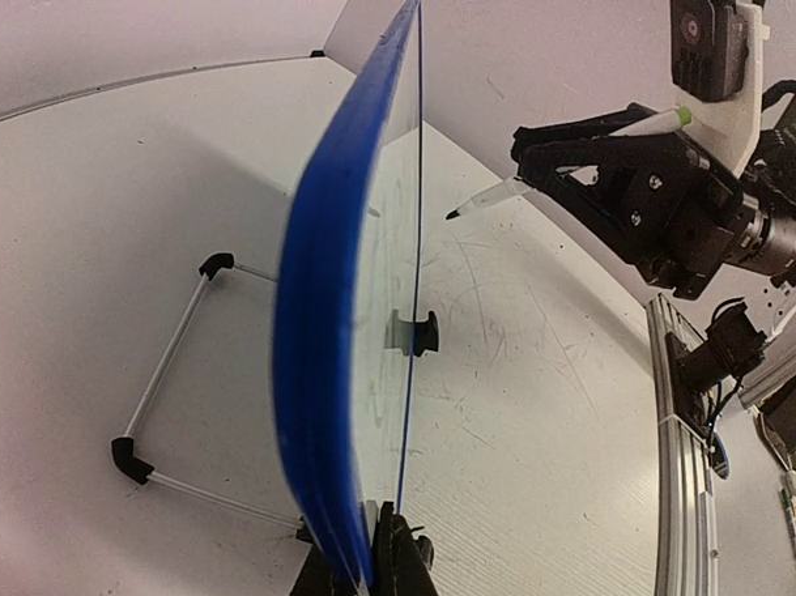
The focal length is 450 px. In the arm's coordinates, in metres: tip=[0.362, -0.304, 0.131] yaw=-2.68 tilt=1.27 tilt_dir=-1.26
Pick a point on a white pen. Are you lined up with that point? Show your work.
White pen: pixel (669, 120)
Where the gripper would land if lowered vertically: (249, 590)
Offset right in the picture ≈ 0.110 m
Offset up in the picture ≈ 0.149 m
Picture right, in the arm's axes = (cos(yaw), sin(yaw)) = (cos(-2.68), sin(-2.68)) = (-0.895, -0.445)
Picture up, in the arm's axes = (-sin(yaw), cos(yaw)) = (0.445, -0.895)
Move = offset right * picture right + offset up * picture up = 0.110 * (-0.895, -0.445) + 0.149 * (0.445, -0.895) = (-0.032, -0.182) m
Goal = tip + move = (0.362, -0.304) + (-0.032, -0.182) = (0.330, -0.486) m
Length of the move = sqrt((-0.032)^2 + (-0.182)^2) = 0.185 m
Lined up (within 0.02 m)? 0.185 >= 0.02, so no
